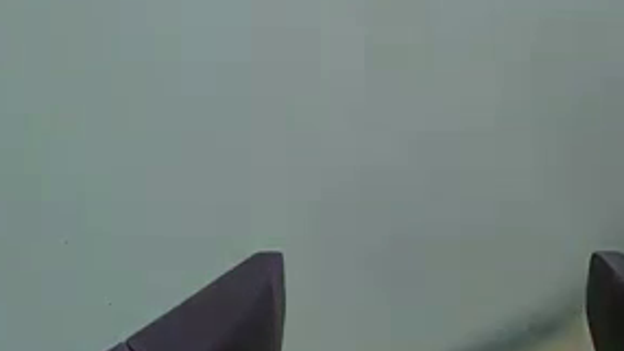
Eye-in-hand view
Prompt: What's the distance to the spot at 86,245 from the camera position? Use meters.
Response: Roughly 0.275 m from the viewpoint.

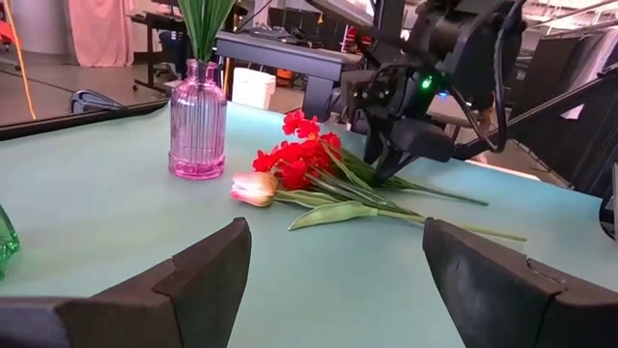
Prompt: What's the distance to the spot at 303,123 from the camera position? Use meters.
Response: Roughly 0.379 m from the viewpoint.

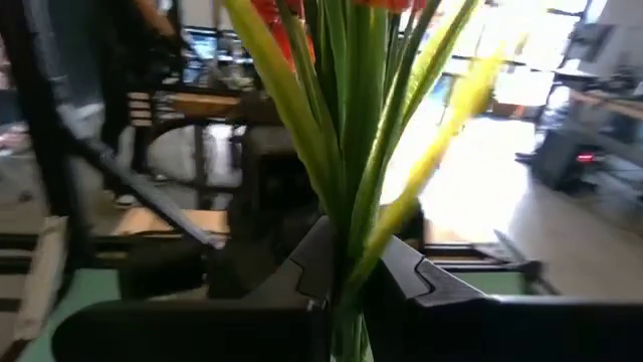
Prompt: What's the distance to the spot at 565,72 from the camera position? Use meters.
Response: Roughly 3.411 m from the viewpoint.

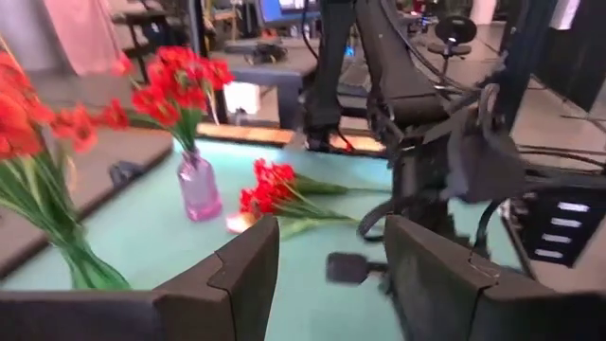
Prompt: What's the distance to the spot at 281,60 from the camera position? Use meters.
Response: Roughly 1.028 m from the viewpoint.

